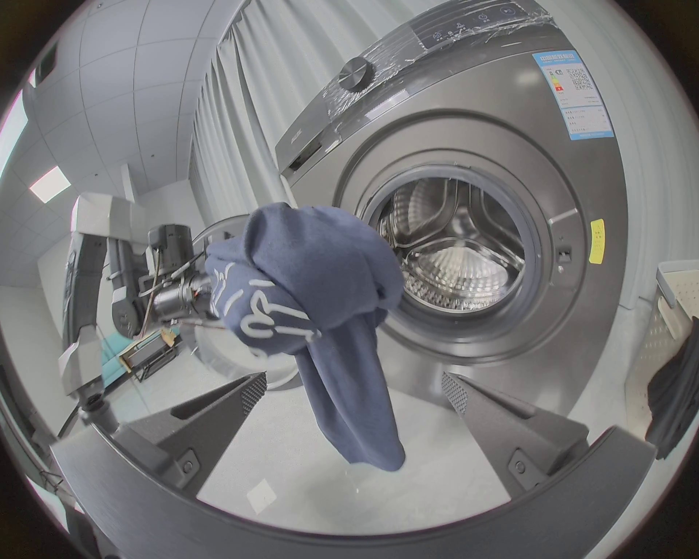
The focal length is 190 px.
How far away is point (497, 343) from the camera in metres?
0.284

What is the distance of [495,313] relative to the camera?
0.303 m

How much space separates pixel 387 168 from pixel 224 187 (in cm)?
206.9

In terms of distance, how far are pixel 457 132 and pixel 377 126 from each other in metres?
0.119

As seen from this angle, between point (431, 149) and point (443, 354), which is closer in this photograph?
point (431, 149)

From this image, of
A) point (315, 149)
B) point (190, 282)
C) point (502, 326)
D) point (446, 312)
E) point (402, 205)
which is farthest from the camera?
point (402, 205)

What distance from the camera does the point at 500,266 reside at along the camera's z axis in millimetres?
469

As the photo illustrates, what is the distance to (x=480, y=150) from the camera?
183 millimetres

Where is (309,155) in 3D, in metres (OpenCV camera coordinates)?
(-0.086, -0.263, 0.356)

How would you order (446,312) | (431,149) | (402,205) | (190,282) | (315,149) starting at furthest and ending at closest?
(402,205)
(446,312)
(315,149)
(431,149)
(190,282)

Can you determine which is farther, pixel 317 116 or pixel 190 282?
pixel 317 116

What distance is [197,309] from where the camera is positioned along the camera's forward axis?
0.179m

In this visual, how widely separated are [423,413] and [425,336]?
0.308 metres

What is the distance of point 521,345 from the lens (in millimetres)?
251

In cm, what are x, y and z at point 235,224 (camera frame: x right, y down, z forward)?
(-23.7, -11.4, 34.8)

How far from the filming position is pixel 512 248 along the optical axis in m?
0.425

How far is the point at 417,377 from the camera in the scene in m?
0.477

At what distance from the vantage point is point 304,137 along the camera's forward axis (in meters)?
0.327

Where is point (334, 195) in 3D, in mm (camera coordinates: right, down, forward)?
(-31, -170, 366)

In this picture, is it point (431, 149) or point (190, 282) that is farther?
point (431, 149)

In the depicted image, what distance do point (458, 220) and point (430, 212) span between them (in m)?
0.092

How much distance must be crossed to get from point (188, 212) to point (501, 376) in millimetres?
4883

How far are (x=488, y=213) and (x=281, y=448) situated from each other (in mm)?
995
